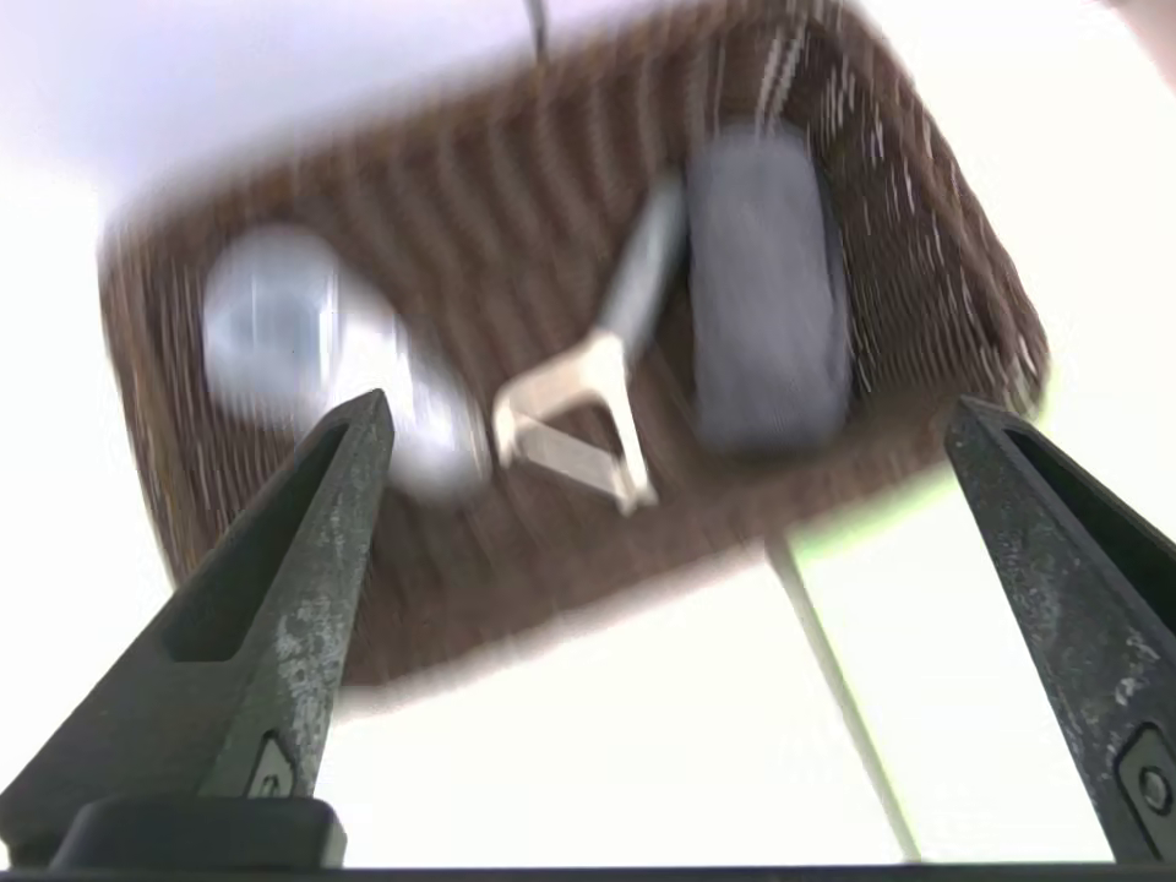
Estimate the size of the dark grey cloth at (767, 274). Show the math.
Real size ~ 14.1 cm
Opposite edges: (762, 133), (775, 452)
Apparent size = sqrt((775 - 762)**2 + (452 - 133)**2) = 319 px
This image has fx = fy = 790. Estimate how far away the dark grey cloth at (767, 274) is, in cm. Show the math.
Distance = focal length * real size / apparent size = 790 * 14.1 / 319 = 34.9 cm
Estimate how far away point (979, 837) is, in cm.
31.3
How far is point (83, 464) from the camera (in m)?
0.38
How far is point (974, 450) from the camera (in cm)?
11.4
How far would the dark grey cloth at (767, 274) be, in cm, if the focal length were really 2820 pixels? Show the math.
Distance = focal length * real size / apparent size = 2820 * 14.1 / 319 = 124.6 cm
